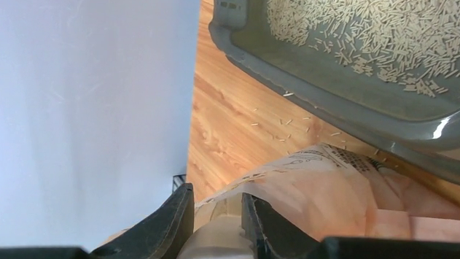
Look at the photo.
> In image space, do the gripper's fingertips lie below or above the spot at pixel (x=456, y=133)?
In the picture, the gripper's fingertips are below the spot at pixel (x=456, y=133).
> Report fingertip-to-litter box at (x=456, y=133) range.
Distance is 11 cm.
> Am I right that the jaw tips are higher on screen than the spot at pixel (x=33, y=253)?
Yes.
